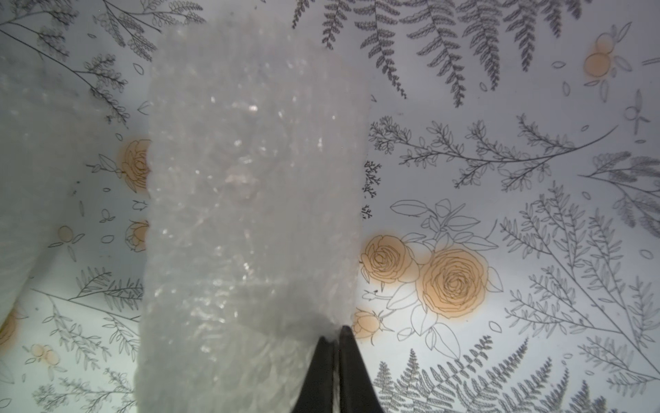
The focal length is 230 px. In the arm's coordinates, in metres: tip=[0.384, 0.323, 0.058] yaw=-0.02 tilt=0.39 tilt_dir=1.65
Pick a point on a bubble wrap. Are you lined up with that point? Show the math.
Bubble wrap: at (60, 115)
Where the gripper would land: (334, 340)
Gap right in the picture ≈ -0.159 m
Gap up in the picture ≈ 0.097 m
Picture right, in the arm's axes = (cos(yaw), sin(yaw)) = (cos(-0.02), sin(-0.02)) = (1.000, -0.020)
Picture up, in the arm's axes = (-sin(yaw), cos(yaw)) = (0.020, 1.000)
Move = gap right * picture right + gap up * picture up = -0.159 * (1.000, -0.020) + 0.097 * (0.020, 1.000) = (-0.157, 0.100) m
Goal = tip + move = (0.384, 0.323) + (-0.157, 0.100) = (0.227, 0.423) m
Distance to move = sqrt((-0.157)^2 + 0.100^2) = 0.186 m
Lined up (within 0.02 m)? 0.186 >= 0.02, so no
